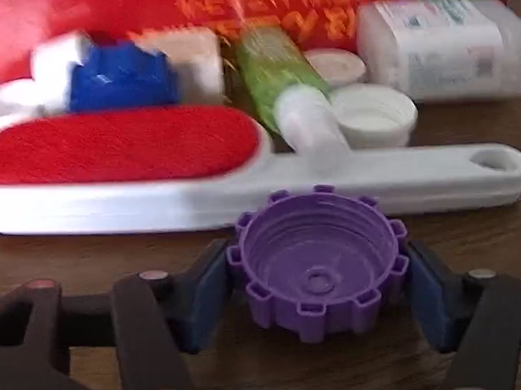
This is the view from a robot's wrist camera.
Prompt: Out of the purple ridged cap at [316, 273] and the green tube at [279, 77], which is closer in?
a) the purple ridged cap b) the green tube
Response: a

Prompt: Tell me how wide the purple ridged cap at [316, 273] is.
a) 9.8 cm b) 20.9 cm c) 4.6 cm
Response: c

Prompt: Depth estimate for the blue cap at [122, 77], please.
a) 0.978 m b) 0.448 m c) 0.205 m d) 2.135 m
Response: c

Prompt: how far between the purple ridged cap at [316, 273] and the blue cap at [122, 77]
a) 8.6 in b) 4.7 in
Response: b

